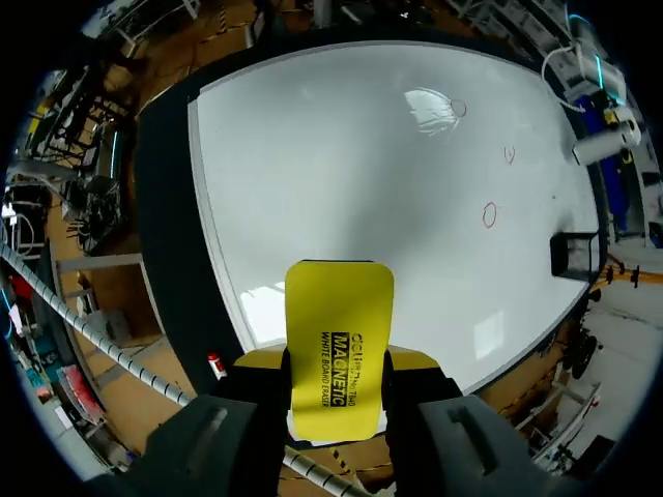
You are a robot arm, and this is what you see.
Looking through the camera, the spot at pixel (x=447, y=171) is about 23.6cm away.
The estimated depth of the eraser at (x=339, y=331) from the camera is 9.0cm.
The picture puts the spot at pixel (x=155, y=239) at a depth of 22.6cm.
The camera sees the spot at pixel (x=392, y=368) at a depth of 8.1cm.
